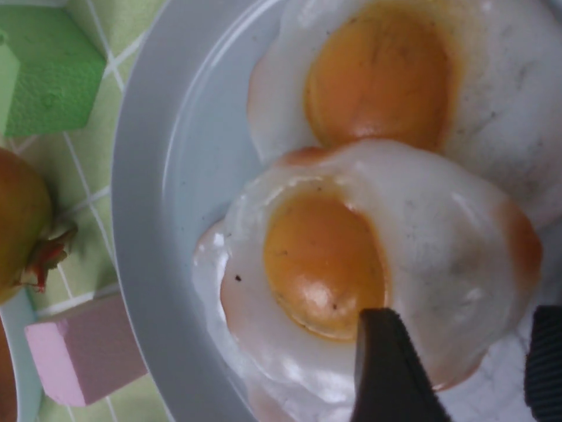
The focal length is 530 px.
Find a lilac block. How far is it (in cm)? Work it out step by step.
Pixel: (81, 340)
Edge pixels: (70, 309), (101, 398)
Size in pixels = √((101 - 70)² + (398 - 309)²) = 94 px
True size ≈ 3.9 cm
Depth = focal length × true size / size in pixels = 530 × 3.9 / 94 = 22.0 cm
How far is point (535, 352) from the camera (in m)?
0.123
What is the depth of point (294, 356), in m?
0.149
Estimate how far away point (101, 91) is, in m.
0.216
